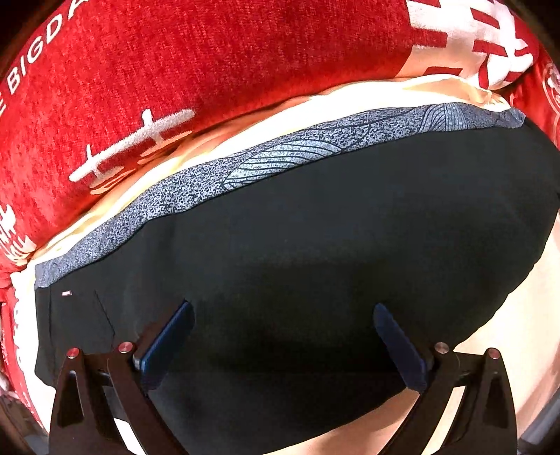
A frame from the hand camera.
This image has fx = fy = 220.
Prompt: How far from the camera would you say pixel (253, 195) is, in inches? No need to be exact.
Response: 6 inches

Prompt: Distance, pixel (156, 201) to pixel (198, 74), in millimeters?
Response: 106 millimeters

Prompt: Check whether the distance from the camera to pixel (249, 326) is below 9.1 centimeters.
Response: no

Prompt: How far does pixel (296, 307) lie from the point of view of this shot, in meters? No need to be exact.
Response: 0.12 meters

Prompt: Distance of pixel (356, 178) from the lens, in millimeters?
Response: 136 millimeters

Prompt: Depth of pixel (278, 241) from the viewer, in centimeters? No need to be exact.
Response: 13 centimeters

